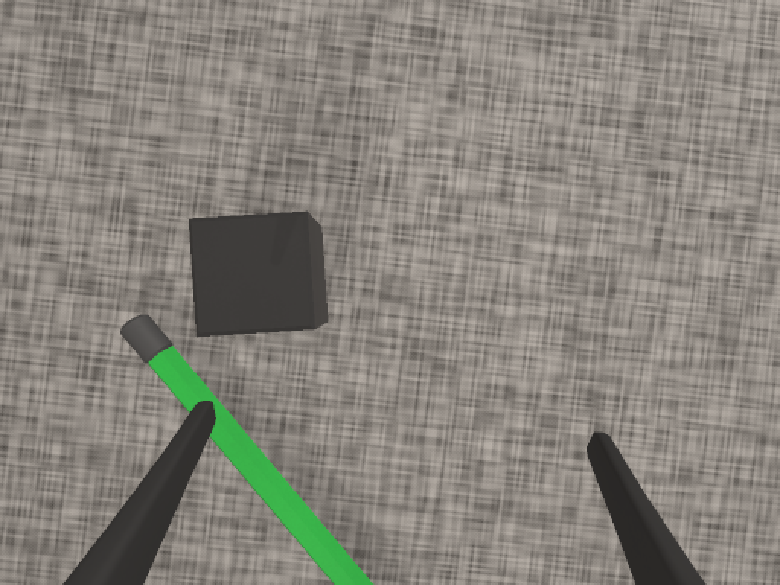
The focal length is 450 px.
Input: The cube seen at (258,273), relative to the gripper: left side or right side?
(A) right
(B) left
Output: (B) left
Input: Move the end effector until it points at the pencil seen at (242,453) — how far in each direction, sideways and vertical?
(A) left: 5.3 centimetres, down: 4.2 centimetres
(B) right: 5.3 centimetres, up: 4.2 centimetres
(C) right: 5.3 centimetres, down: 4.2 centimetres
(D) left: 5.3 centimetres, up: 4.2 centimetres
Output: (A) left: 5.3 centimetres, down: 4.2 centimetres
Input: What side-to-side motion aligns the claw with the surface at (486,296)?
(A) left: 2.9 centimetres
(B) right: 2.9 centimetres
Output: (B) right: 2.9 centimetres
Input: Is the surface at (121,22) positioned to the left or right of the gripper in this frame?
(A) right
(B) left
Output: (B) left
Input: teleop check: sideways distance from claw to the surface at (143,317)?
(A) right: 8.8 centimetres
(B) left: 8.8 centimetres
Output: (B) left: 8.8 centimetres
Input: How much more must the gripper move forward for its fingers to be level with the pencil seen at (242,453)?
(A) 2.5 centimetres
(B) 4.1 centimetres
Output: (A) 2.5 centimetres
